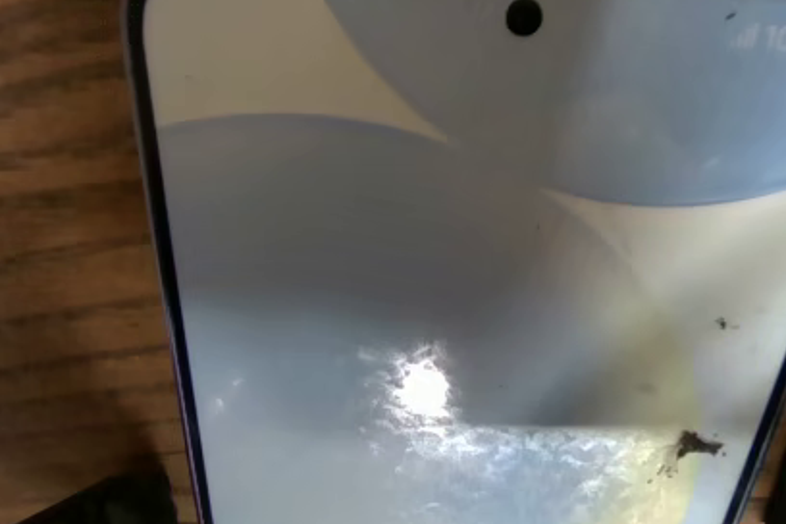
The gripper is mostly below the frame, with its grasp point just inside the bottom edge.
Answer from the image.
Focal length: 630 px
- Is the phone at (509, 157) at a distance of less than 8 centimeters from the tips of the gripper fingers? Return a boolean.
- True
